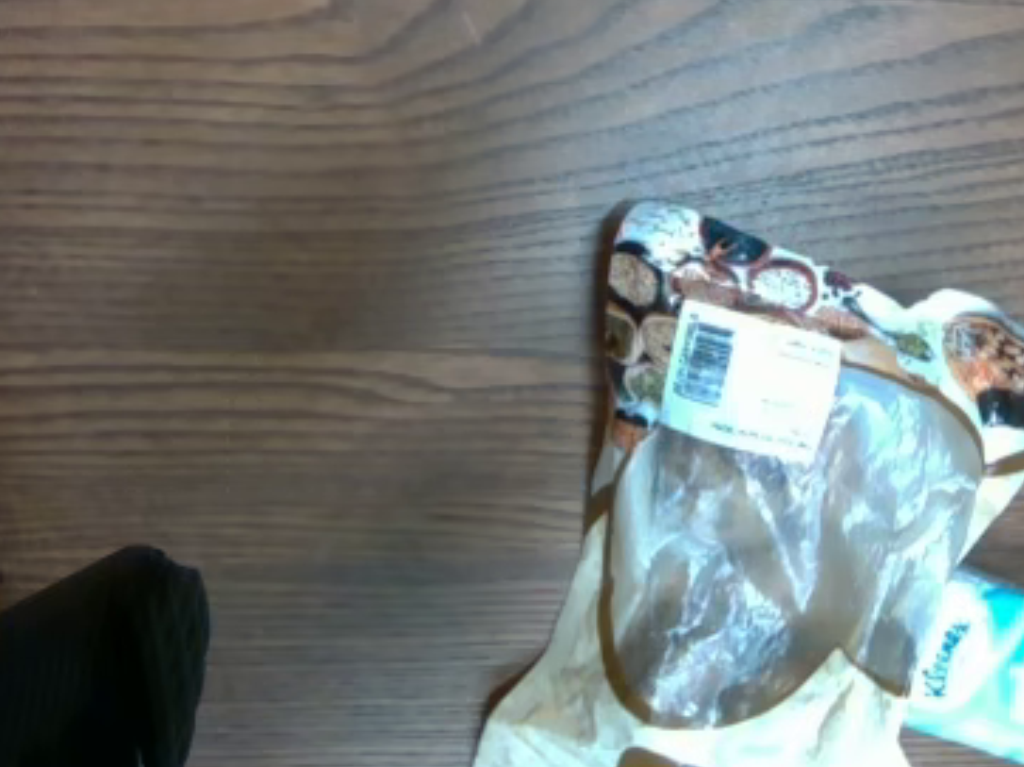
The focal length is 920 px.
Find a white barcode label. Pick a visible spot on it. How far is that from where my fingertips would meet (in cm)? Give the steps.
Where the fingertips would meet: pixel (620, 605), depth ≈ 9.5 cm
White barcode label: pixel (753, 366), depth ≈ 27.0 cm
Forward = object depth − fingertip depth = 27.0 − 9.5 = 17.5 cm
Right of the fingertips ≈ 3.7 cm
Down from the fingertips ≈ -0.8 cm
Straight-line distance = √(forward² + right² + down²) = √(17.5² + 3.7² + (-0.8)²) = 17.9 cm
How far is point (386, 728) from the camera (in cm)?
31.2
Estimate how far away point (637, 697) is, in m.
0.286
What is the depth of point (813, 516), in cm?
27.6
